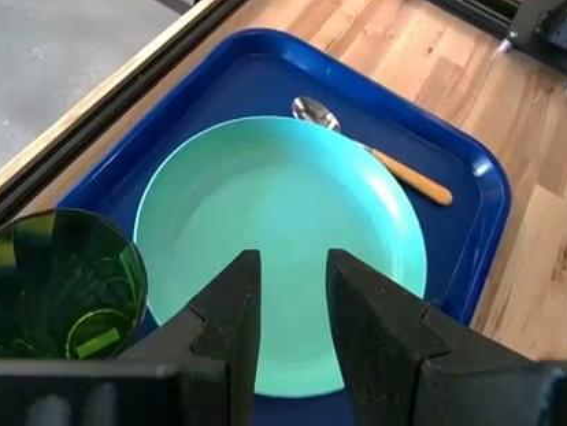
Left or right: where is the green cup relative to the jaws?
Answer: left
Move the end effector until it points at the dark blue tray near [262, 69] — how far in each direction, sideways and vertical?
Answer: left by 0.7 cm and up by 1.6 cm
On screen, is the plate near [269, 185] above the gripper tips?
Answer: yes
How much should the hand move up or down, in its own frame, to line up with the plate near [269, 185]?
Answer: down by 8.5 cm
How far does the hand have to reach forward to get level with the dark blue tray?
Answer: ~44.1 cm
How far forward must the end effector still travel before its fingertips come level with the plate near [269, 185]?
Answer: ~31.6 cm
